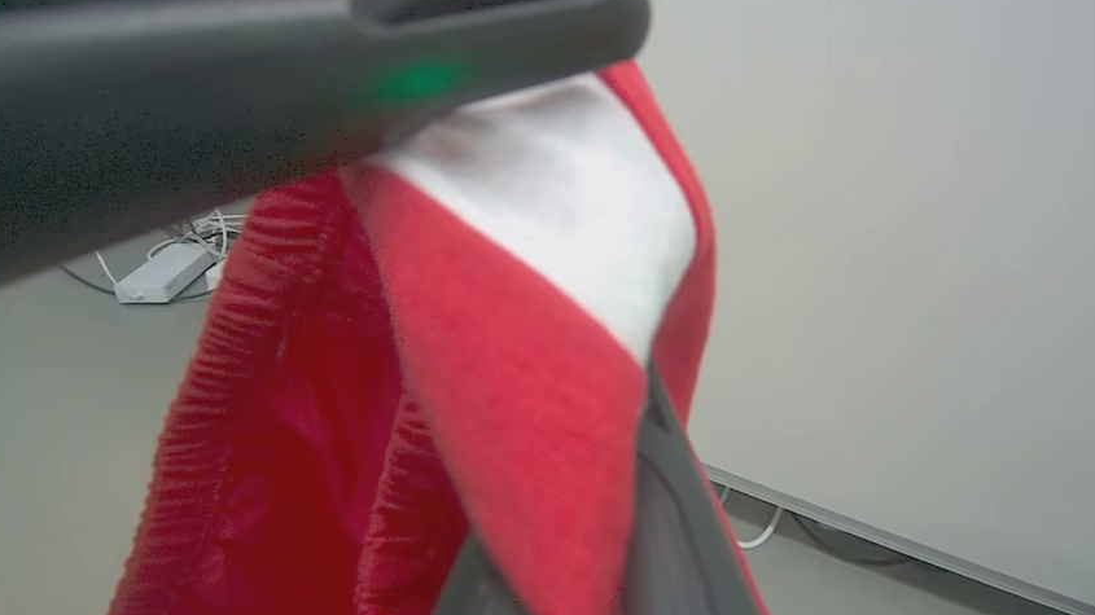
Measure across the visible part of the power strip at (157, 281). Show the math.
Physical size ≈ 17.5 cm
Opposite edges: (127, 304), (204, 247)
Size in pixels = √((204 - 127)² + (304 - 247)²) = 96 px
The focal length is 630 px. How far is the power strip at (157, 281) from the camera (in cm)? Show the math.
Distance = focal length · physical size / size in pixels = 630 · 17.5 / 96 = 114.8 cm
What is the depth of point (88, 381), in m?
0.897
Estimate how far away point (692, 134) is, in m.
0.579
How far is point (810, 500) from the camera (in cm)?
68.5
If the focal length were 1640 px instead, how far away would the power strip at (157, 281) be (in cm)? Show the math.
Distance = focal length · physical size / size in pixels = 1640 · 17.5 / 96 = 299.0 cm
